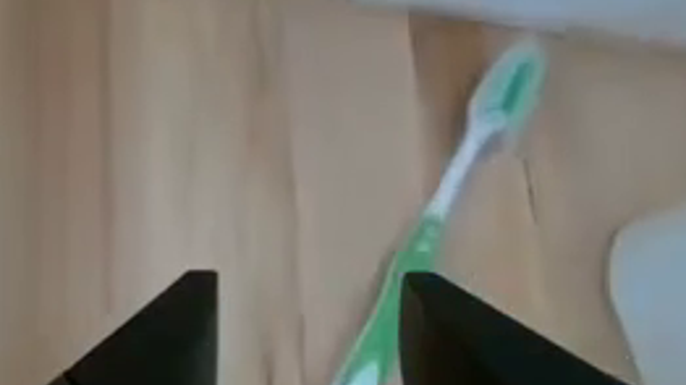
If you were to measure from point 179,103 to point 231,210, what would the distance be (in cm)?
3.4

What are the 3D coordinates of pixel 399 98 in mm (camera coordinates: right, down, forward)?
(17, -30, 272)

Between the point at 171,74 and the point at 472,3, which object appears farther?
the point at 472,3

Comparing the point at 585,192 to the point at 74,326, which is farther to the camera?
the point at 585,192

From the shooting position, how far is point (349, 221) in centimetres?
25.5

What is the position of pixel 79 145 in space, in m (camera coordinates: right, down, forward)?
(-0.071, -0.013, 0.224)

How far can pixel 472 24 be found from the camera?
0.957 ft

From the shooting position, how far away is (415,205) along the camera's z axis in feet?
0.874

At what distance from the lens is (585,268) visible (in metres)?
0.289

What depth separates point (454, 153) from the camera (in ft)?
0.908

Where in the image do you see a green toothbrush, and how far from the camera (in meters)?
[378, 333], 0.248 meters

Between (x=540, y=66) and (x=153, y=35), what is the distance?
0.439ft

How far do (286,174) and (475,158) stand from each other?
6.6 centimetres

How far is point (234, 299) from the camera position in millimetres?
234

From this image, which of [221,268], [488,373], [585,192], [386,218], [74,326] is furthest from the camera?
[585,192]

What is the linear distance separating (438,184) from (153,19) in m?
0.101

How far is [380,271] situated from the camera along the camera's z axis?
256 millimetres

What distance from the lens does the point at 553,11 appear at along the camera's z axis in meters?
0.283
